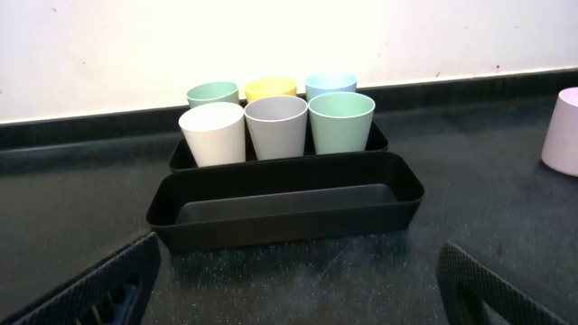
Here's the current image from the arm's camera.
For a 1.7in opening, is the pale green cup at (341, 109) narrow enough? no
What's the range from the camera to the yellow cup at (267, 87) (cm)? 44.5
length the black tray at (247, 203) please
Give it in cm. 26.6
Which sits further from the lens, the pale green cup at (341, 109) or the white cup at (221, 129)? pale green cup
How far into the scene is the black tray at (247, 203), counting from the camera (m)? 0.341
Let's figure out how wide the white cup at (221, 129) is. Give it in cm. 6.8
